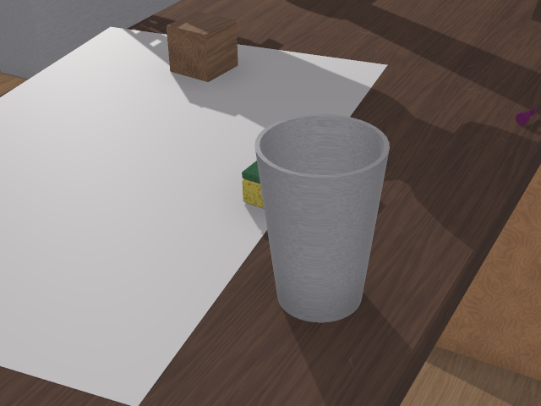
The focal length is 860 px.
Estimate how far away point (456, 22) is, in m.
1.005
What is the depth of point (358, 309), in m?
0.560
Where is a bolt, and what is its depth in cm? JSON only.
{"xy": [524, 117], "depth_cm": 77.2}
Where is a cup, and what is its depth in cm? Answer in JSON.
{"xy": [320, 210], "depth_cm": 49.3}
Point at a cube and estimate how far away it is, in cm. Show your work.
Pixel: (202, 46)
Opposite edges: (168, 47), (236, 45)
Span in the image = √((236 − 168)² + (47 − 45)²) = 68 px
True span ≈ 7.1 cm
Distance from the camera = focal length × true span ÷ span in the image = 860 × 7.1 ÷ 68 = 89.8 cm
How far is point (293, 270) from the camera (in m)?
0.529
